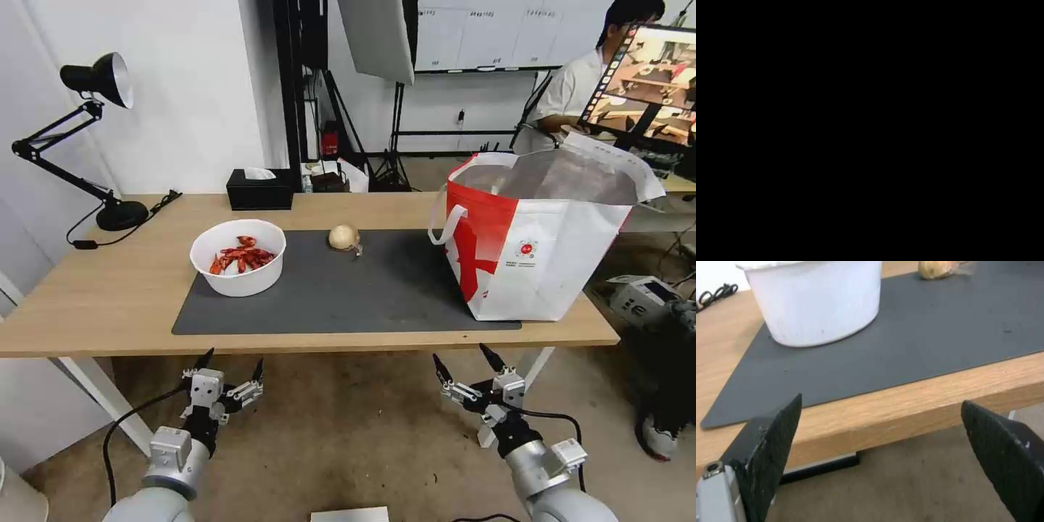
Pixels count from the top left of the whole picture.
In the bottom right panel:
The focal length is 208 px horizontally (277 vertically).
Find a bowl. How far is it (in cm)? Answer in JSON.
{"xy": [816, 300], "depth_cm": 25.7}
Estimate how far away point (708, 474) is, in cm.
7.1
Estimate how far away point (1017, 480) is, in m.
0.081
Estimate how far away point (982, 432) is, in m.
0.102
